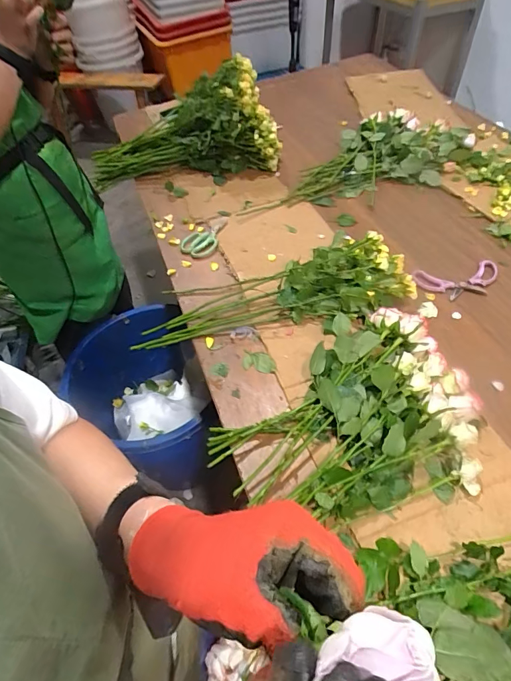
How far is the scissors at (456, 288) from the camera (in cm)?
90.6
